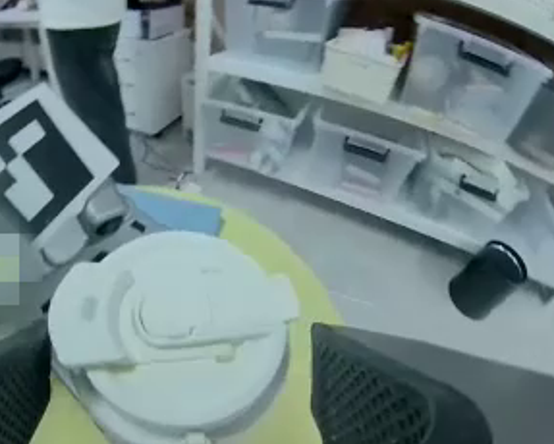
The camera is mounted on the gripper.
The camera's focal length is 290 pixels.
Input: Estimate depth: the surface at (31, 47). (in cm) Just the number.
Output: 178.6
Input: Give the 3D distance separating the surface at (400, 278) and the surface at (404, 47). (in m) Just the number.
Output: 0.891
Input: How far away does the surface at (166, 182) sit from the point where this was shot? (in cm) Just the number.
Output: 136.4
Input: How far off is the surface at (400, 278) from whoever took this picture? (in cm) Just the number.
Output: 125.6
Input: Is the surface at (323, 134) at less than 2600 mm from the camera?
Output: Yes
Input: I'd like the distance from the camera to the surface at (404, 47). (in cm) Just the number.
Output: 98.6
